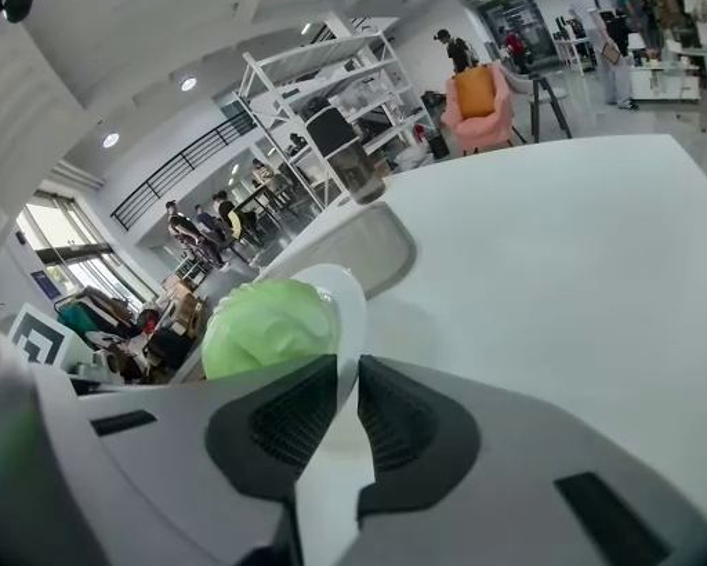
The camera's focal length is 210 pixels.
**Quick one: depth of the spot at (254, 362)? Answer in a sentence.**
The range from the camera to the spot at (254, 362) is 4.6 in.

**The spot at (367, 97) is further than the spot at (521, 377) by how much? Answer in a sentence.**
From the viewpoint, the spot at (367, 97) is farther than the spot at (521, 377) by approximately 62.1 in.

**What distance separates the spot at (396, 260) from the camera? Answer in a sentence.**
The distance from the camera to the spot at (396, 260) is 10.1 in.

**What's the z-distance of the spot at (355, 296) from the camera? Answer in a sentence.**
In camera coordinates, the spot at (355, 296) has a depth of 5.6 in.

